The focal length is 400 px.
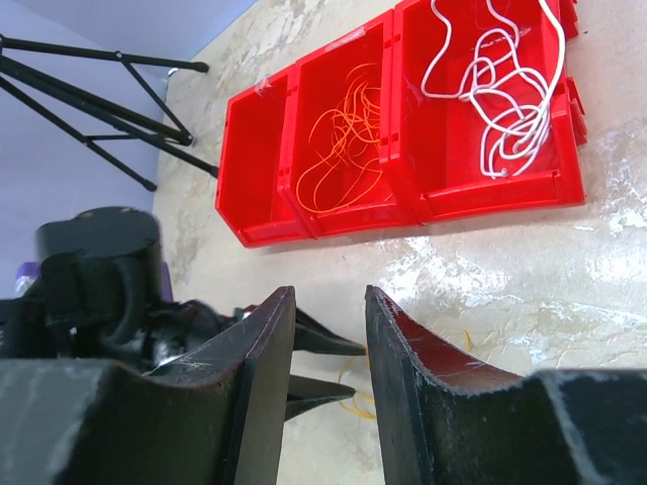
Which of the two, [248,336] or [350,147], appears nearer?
[248,336]

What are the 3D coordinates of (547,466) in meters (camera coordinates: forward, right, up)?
(0.032, 0.017, -0.017)

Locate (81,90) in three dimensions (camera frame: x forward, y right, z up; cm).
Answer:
(53.9, -34.3, 21.7)

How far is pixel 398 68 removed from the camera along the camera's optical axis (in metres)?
0.315

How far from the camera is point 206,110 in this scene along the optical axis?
696mm

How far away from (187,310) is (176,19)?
0.681 metres

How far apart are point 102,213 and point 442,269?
0.861ft

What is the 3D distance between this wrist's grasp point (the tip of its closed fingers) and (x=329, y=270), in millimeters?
285

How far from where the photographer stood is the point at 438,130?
1.143 ft

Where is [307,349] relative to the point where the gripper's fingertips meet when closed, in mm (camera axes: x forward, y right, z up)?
(147, -16, -57)

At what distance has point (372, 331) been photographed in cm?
12.1

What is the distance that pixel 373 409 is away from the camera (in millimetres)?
365

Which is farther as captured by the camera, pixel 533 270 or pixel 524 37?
pixel 524 37

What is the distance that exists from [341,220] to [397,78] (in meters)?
0.133

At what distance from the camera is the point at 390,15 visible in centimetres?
33.3

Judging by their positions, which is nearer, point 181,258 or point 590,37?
point 590,37

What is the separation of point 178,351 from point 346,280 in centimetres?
19.5

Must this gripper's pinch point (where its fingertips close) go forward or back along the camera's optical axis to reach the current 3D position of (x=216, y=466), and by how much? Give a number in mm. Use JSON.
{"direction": "back", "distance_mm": 87}

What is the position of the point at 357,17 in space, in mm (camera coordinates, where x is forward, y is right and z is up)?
(480, 31, 281)

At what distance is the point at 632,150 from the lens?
0.268 metres

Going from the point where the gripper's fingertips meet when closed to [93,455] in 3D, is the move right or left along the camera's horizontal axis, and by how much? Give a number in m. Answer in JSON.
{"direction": "left", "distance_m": 0.018}

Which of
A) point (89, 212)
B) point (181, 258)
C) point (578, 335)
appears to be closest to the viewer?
point (89, 212)

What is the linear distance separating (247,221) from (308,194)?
4.83 inches

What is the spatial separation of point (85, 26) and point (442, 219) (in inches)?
32.68

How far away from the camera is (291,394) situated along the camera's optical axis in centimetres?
29.9

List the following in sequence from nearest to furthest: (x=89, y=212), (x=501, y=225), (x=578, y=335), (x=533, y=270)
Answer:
1. (x=89, y=212)
2. (x=578, y=335)
3. (x=533, y=270)
4. (x=501, y=225)

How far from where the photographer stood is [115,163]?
2.273 ft
